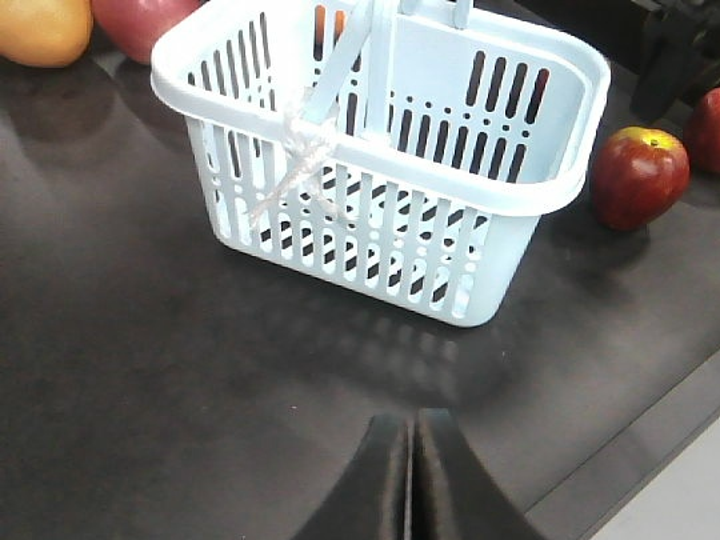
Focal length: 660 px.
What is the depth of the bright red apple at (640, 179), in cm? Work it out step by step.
Actual size ≈ 7.9 cm
Opposite edges: (640, 127), (640, 226)
Apparent size = 226 - 127 = 99 px
Depth = focal length * actual size / apparent size = 660 * 7.9 / 99 = 52.7 cm
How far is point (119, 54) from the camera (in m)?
0.651
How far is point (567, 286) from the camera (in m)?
0.512
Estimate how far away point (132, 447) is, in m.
0.382
